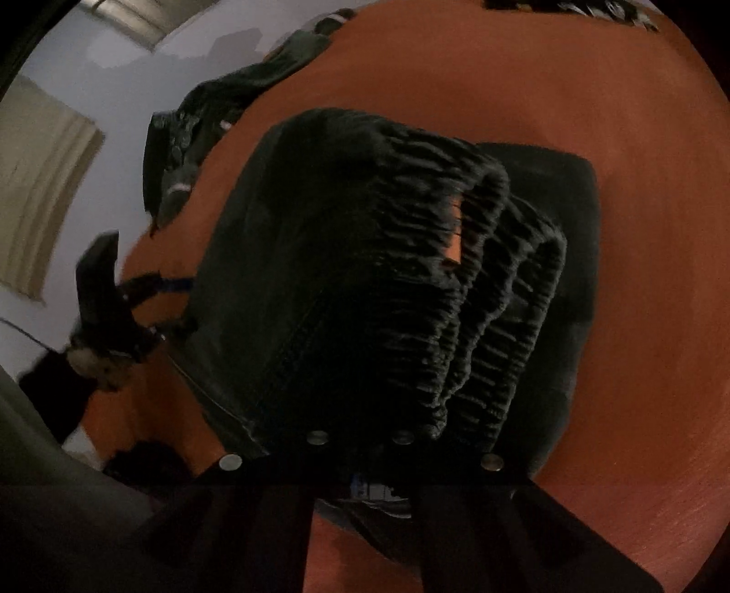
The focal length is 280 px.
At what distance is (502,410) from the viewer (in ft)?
0.36

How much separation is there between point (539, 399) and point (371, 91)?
35.8cm

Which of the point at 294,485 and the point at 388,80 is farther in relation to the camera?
the point at 388,80

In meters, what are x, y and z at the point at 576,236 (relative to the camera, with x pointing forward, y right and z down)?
(0.117, 0.114, -0.037)

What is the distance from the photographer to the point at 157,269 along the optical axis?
46.8 centimetres

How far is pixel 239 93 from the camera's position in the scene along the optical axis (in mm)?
498

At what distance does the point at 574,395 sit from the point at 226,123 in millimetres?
787

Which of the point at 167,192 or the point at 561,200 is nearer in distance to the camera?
the point at 561,200

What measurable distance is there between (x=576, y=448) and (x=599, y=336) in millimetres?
65

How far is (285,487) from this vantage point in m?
0.06

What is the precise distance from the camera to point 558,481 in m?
0.11

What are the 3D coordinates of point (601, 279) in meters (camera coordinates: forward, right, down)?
(0.124, 0.142, -0.016)

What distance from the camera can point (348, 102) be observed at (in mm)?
291

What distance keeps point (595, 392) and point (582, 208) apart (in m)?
0.10

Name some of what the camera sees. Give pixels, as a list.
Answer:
- black garment (365, 274)

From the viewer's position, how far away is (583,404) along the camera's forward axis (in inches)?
4.48

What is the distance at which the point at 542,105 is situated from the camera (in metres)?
0.16

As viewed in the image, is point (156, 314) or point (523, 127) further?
point (156, 314)
